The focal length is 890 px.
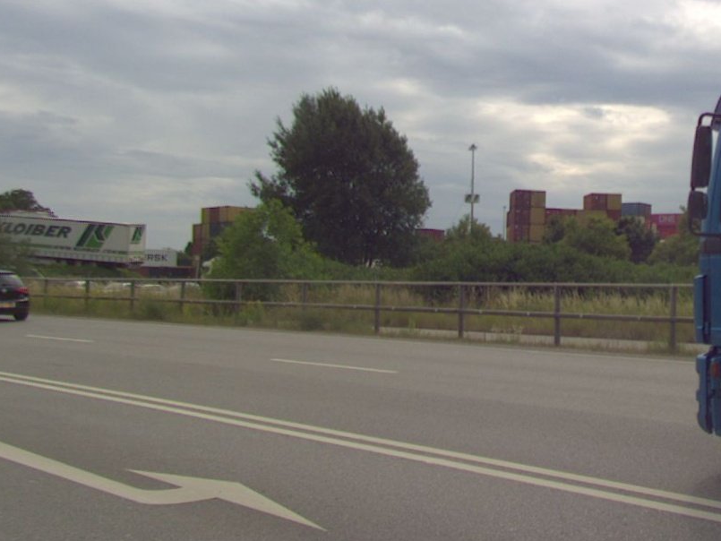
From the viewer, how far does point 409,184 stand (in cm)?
5572

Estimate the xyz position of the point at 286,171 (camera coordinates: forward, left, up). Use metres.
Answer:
(57.51, 4.33, 5.99)

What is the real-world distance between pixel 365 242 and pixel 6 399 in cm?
4386

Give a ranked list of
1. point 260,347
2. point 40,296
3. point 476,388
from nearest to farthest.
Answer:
point 476,388 → point 260,347 → point 40,296

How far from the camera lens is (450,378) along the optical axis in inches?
468

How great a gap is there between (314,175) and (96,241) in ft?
102

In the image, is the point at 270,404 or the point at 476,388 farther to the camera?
the point at 476,388

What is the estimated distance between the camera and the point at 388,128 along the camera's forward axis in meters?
57.7

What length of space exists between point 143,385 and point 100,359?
411cm

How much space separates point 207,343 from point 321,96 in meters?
41.3

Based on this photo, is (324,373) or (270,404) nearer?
(270,404)

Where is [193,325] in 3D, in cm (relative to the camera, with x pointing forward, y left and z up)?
(2502, 424, -140)

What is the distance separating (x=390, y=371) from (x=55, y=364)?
18.9 feet

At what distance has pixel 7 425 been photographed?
9288 mm

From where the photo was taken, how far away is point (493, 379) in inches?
470

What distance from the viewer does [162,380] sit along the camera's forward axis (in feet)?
41.6

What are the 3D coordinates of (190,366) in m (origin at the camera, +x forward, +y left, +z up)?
(14.42, 2.50, -1.43)

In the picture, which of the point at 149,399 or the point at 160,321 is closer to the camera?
the point at 149,399

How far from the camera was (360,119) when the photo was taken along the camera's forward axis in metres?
56.3

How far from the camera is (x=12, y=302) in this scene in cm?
2584

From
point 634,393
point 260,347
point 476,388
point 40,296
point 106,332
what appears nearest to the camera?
point 634,393

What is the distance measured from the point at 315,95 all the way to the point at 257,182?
22.1 feet

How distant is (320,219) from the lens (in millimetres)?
54301
